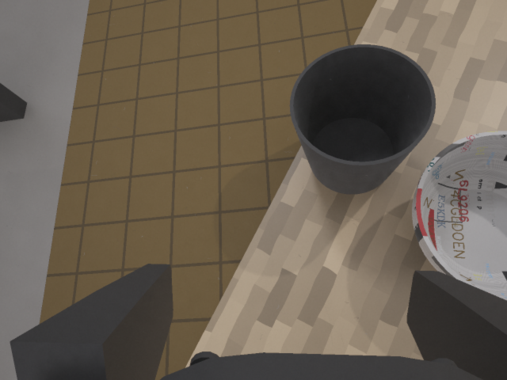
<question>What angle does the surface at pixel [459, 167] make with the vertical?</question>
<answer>about 31°</answer>
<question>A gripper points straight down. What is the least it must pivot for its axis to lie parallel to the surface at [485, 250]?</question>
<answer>about 90°</answer>
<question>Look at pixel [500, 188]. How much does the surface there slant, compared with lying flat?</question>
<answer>about 41°</answer>
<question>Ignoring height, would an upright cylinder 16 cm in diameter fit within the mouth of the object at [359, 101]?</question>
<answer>no</answer>
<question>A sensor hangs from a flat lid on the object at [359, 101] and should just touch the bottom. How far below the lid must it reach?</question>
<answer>about 7 cm</answer>
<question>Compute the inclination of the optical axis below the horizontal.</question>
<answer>about 68°</answer>
